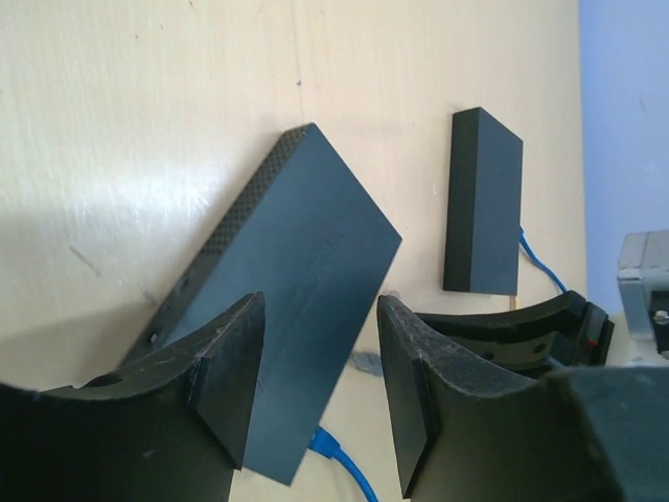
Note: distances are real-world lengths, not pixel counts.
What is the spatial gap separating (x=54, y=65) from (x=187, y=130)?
5.3 cm

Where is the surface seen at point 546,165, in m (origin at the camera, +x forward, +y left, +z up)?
(0.529, -0.272, 0.119)

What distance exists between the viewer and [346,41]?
26.1 cm

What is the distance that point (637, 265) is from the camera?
6.82 inches

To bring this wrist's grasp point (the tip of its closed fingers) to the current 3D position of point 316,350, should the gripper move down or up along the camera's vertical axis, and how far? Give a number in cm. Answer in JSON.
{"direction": "down", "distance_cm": 3.3}

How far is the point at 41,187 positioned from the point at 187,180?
0.057 m

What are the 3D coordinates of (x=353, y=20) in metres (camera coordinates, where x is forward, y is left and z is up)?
(0.266, -0.011, 0.155)

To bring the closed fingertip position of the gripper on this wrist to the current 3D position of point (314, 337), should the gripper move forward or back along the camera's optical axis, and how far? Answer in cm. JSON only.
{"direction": "forward", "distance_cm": 6.2}

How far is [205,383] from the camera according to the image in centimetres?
8.3

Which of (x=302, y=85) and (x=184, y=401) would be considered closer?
(x=184, y=401)

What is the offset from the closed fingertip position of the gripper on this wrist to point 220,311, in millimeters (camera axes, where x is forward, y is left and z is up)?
(24, 44, -7)

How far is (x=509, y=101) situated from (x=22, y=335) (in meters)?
0.470

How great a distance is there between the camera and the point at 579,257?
642mm

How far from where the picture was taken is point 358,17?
270 mm

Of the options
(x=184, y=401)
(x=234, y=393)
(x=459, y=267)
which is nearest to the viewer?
(x=184, y=401)

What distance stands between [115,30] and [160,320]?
120 mm

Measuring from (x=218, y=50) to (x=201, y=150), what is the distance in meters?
0.051

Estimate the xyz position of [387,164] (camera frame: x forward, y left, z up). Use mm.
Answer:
(292, -36, 66)

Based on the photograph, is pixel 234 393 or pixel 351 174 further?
pixel 351 174

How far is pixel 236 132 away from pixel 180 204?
0.049m

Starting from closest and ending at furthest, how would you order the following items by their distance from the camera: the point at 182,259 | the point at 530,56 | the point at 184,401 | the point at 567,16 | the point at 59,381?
the point at 184,401, the point at 59,381, the point at 182,259, the point at 530,56, the point at 567,16

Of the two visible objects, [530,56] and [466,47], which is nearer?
[466,47]

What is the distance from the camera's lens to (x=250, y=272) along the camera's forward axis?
0.184 m

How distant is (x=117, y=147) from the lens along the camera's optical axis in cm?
16.6

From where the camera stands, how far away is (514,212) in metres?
0.392

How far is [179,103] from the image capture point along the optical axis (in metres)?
0.184

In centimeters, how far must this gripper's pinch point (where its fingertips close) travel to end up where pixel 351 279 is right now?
8.4
